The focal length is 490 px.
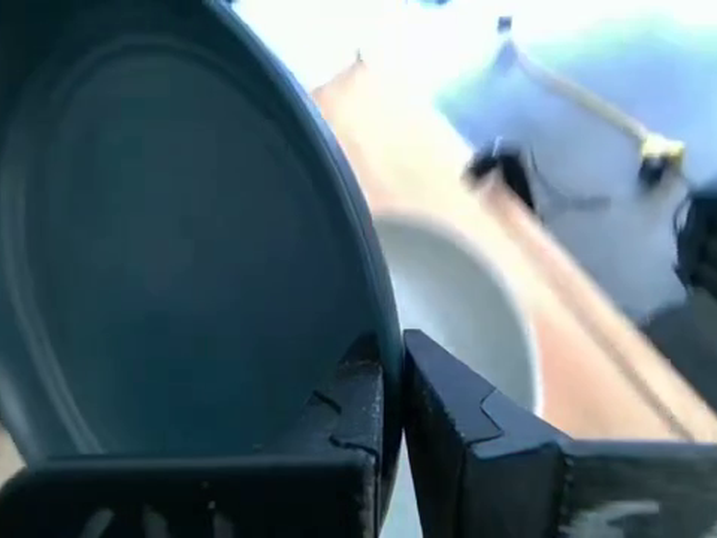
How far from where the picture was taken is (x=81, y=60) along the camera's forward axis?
15.0cm

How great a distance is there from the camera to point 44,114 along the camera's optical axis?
16.4 centimetres

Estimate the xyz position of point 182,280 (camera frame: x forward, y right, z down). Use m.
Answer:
(0.151, -0.055, 0.004)

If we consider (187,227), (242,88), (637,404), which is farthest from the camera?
(637,404)

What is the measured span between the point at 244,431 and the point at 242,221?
6.4cm

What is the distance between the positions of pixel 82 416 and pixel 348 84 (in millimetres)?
345

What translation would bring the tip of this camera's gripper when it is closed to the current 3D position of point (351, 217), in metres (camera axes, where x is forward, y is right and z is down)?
(-0.017, -0.009, -0.029)

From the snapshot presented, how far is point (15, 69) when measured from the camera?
0.508ft

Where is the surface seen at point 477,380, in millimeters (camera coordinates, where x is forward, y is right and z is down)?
(80, 19, 18)

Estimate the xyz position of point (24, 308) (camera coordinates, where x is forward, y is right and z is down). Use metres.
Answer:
(0.183, -0.129, 0.015)

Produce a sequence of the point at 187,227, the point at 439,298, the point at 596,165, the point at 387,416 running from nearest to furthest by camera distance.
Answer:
the point at 387,416
the point at 187,227
the point at 439,298
the point at 596,165

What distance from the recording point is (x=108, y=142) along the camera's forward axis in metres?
0.155

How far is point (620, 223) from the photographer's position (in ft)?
4.270

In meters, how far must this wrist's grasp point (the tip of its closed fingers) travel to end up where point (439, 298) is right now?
0.188

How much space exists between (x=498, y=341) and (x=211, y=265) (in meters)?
0.173

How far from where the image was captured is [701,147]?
1317mm

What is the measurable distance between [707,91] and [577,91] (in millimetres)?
344

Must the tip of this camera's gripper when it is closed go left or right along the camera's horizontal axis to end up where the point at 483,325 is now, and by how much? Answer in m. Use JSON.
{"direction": "right", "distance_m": 0.062}

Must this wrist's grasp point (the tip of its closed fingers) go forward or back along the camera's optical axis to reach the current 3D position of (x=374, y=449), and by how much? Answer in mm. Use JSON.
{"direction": "back", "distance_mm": 51}

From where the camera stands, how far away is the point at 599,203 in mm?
1352

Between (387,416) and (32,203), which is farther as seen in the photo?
(32,203)

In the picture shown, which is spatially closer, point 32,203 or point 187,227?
point 187,227

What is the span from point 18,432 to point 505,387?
214mm

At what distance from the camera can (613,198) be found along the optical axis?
134.8cm

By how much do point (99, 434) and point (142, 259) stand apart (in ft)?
0.237

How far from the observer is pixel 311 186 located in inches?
4.70
